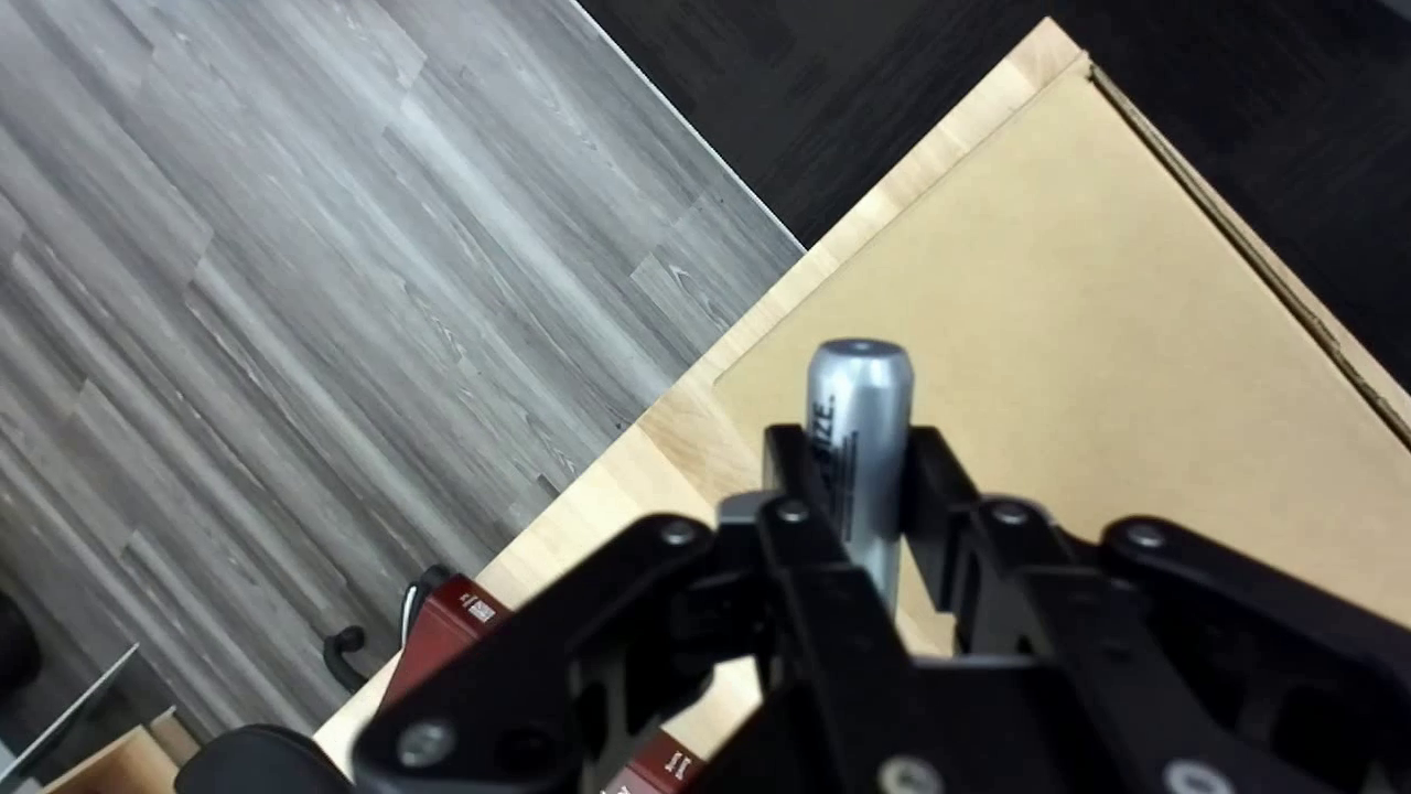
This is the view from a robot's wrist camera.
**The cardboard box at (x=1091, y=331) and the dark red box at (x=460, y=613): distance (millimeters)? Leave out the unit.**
461

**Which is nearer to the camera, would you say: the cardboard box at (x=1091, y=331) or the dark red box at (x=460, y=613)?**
cardboard box

